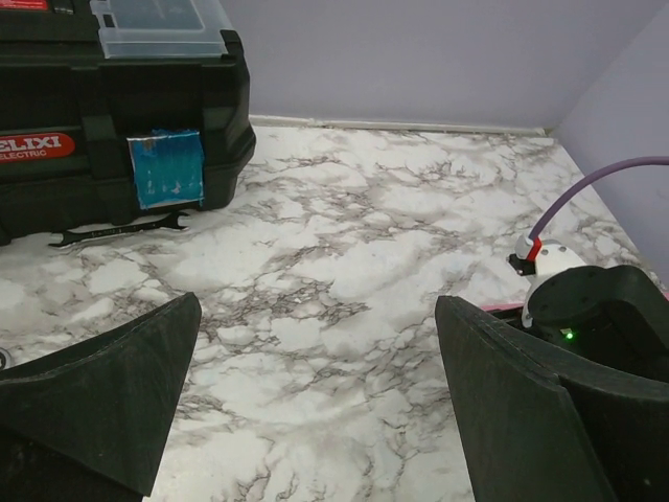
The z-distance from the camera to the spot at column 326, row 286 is 51.1 cm.
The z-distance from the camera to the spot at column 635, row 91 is 73.9 cm.
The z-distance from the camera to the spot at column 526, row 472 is 8.4 cm.
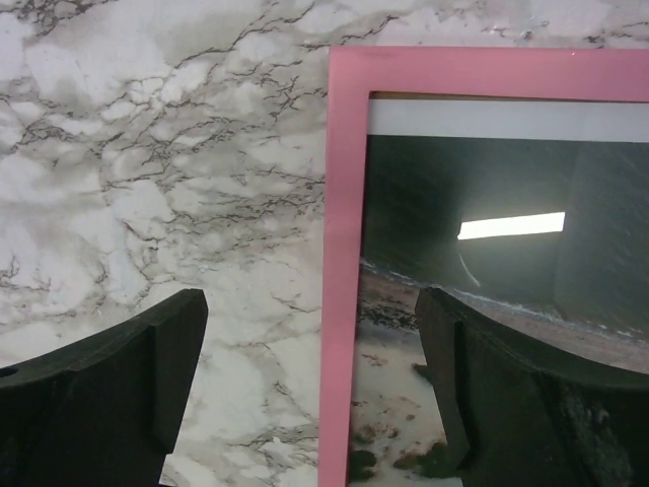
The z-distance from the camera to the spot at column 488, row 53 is 17.8 cm.
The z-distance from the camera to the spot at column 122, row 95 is 23.4 cm.
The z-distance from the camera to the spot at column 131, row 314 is 29.1 cm.
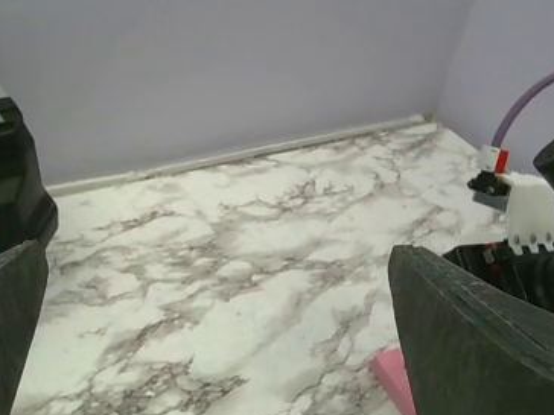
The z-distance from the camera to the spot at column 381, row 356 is 59.3 cm.
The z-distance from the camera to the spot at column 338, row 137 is 94.2 cm.
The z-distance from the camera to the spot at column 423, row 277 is 12.5 cm.
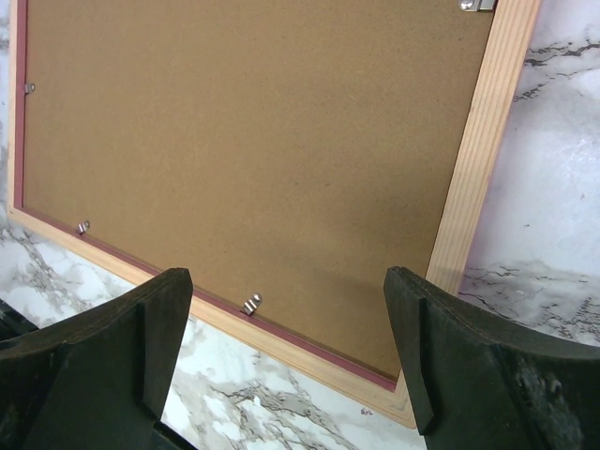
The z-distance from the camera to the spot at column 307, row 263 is 21.6 cm.
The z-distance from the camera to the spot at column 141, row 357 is 10.2 cm.
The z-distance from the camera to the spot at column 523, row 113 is 16.4 cm.
